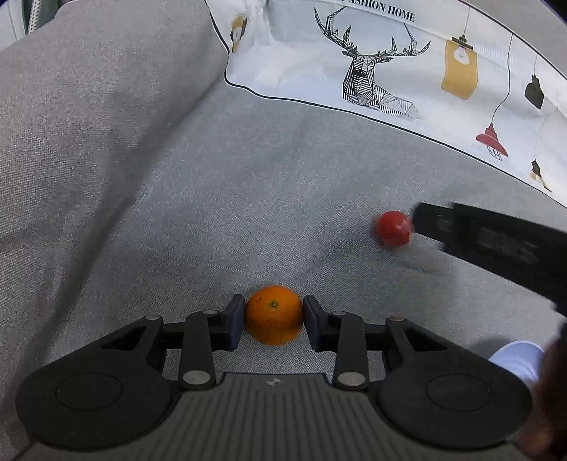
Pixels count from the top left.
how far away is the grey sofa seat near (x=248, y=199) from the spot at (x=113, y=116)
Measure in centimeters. Roughly 12.7 cm.
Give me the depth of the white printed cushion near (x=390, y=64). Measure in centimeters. The white printed cushion near (x=390, y=64) sits about 31.2 cm away.
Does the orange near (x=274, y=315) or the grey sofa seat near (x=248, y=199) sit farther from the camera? The grey sofa seat, I'd say.
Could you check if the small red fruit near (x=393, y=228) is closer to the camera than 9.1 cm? nope
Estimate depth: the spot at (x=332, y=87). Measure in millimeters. The camera is 334 mm from the spot at (x=332, y=87).
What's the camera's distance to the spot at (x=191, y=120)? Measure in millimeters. I'd estimate 250 mm.
